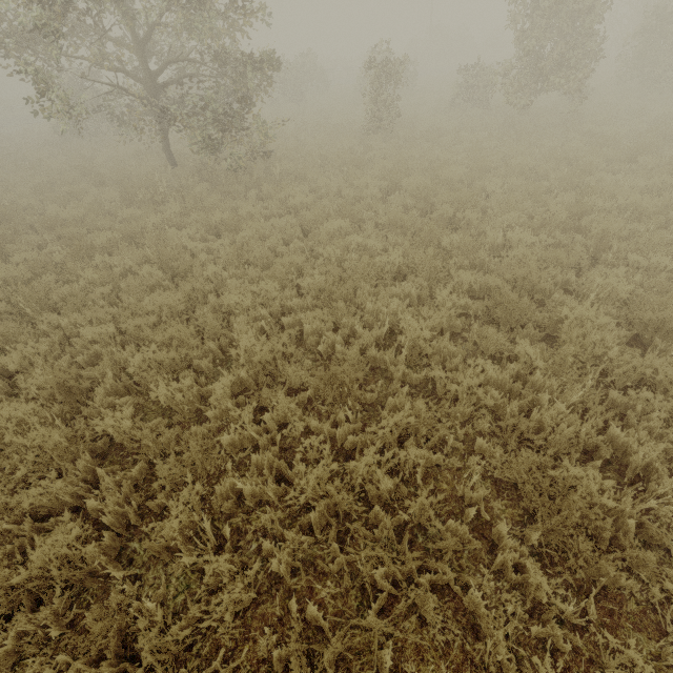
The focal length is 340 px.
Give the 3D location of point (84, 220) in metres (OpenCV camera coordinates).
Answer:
(-6.79, -3.13, 9.08)

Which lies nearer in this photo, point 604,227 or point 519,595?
point 519,595

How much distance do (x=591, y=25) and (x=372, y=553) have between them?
16535 millimetres

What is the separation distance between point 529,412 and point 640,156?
33.4 ft

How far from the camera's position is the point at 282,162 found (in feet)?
36.8

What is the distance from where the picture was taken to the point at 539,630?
2.61 metres

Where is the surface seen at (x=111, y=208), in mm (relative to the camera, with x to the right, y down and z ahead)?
(-6854, -3901, 10273)

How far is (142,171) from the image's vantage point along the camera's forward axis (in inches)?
500

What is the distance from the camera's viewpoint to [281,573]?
3014 mm

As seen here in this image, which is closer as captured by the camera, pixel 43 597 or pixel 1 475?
pixel 43 597

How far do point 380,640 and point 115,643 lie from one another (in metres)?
2.11

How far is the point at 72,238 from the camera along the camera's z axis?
848cm

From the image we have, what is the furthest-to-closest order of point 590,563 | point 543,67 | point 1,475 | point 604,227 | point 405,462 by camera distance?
1. point 543,67
2. point 604,227
3. point 1,475
4. point 405,462
5. point 590,563

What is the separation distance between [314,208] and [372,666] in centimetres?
862

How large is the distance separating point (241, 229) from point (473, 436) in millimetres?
7099

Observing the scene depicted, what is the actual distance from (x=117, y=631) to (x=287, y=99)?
2863 cm

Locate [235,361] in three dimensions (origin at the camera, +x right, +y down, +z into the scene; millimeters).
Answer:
(-1567, 382, 5195)

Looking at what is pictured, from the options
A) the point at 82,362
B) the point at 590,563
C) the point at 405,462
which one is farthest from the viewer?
the point at 82,362

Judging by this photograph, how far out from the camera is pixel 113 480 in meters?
3.68

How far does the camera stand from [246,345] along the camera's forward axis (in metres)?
5.00

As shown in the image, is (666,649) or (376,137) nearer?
(666,649)

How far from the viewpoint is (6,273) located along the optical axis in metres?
6.93

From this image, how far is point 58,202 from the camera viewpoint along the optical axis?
35.6ft
